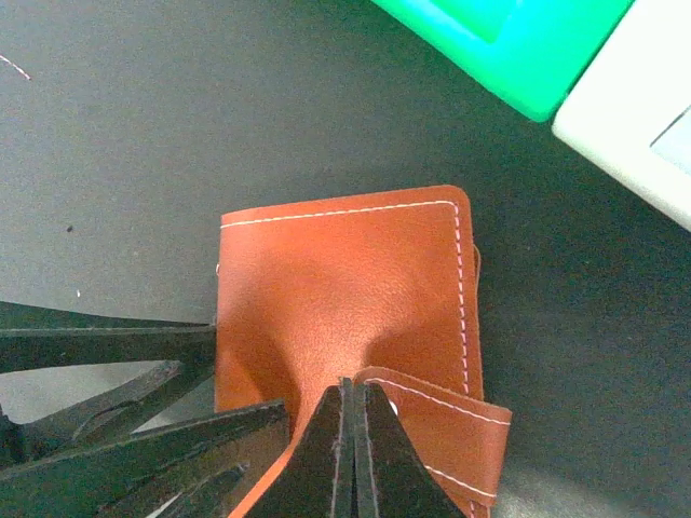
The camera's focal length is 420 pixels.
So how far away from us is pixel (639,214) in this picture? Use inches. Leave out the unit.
3.8
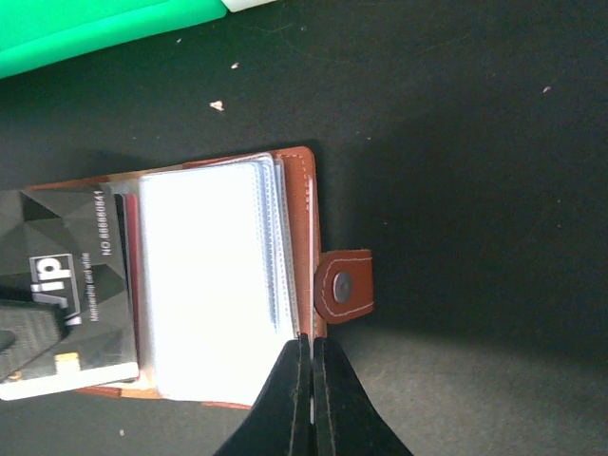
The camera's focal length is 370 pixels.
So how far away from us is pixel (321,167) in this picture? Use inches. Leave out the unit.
5.7
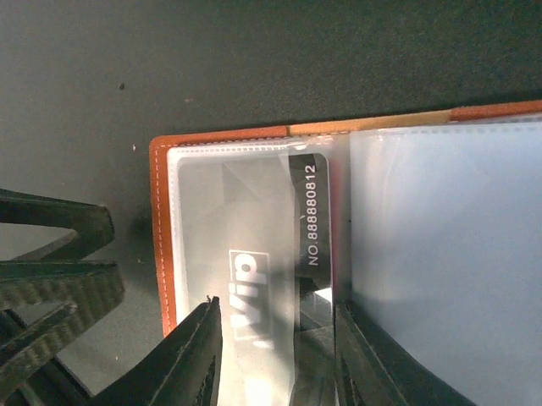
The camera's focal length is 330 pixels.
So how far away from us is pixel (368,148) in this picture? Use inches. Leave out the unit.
3.2
